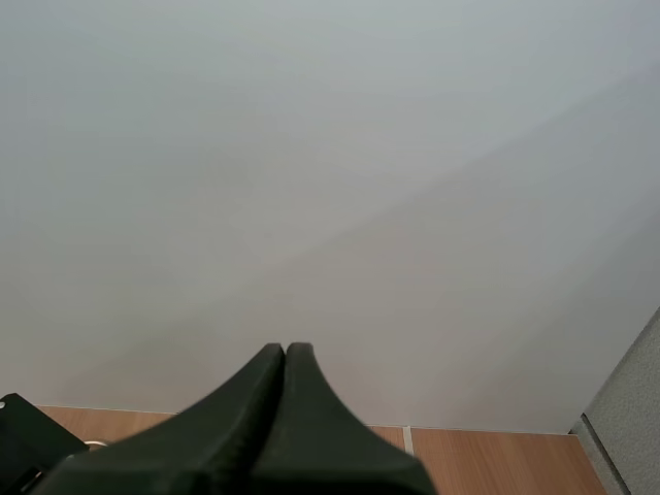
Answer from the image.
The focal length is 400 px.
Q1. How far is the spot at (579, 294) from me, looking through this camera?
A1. Roughly 0.456m.

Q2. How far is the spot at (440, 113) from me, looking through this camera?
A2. Roughly 0.341m.

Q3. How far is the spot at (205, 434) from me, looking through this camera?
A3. Roughly 0.061m.

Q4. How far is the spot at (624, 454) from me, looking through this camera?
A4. Roughly 0.524m.

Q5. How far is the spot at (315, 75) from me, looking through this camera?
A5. Roughly 0.324m.

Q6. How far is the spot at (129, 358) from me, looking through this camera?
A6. Roughly 0.533m.

